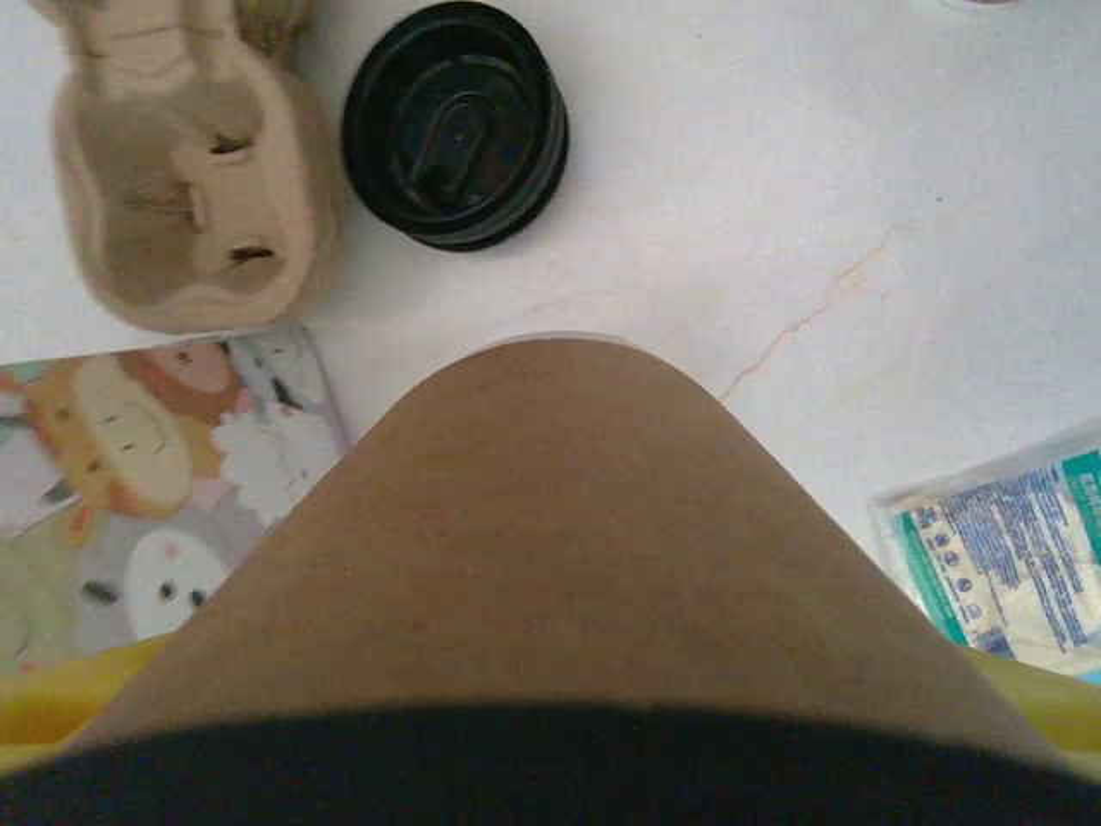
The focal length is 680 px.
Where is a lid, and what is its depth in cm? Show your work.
Pixel: (456, 128)
Edges: (351, 180), (552, 79)
Span in pixels = √((552 − 351)² + (180 − 79)²) = 225 px
Physical span ≈ 8.9 cm
Distance = focal length × physical span / span in pixels = 680 × 8.9 / 225 = 26.9 cm
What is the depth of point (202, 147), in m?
0.291
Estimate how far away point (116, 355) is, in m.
0.224
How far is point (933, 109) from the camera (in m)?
0.265
